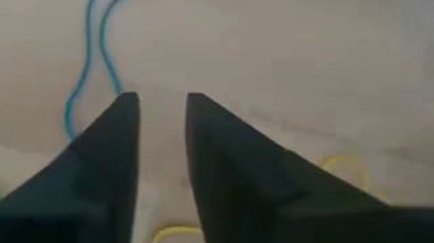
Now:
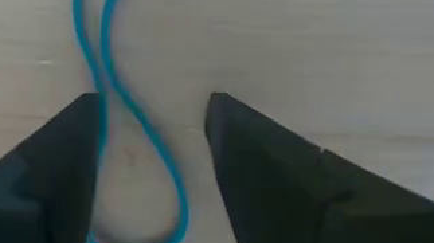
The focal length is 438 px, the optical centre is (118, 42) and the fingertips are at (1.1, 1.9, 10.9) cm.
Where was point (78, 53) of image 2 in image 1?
[83, 41]
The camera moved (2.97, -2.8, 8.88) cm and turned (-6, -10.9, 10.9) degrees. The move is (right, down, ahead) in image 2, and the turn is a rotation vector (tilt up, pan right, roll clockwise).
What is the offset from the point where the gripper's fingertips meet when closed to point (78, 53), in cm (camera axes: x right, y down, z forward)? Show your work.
Match in image 1: (83, 41)
Lens distortion: small
With the camera's turn undone = (83, 41) rotated by (6, 10.9, -10.9) degrees = (162, -6)
Disparity in x = 162 - 78 = 84 px
Pixels from centre = 162 - 118 = 44 px
Depth = (focal length * move right - pixels from centre * move ahead) / disparity = (438 * 2.97 - 44 * 8.88) / 84 = (1300.86 - 390.72) / 84 = 910.14 / 84 = 10.8 cm
Right of the camera = (x - centre x) * depth / focal length = (78 - 118) * 10.8 / 438 = -1.0 cm
Down from the camera = (y - centre y) * depth / focal length = (53 - 42) * 10.8 / 438 = 0.3 cm
Offset = (right, down, depth) - fingertips = (-1.0, 0.3, 10.8) - (1.1, 1.9, 10.9) = (-2.1, -1.6, -0.1) cm
Would the fingertips close on that exact spot? maybe
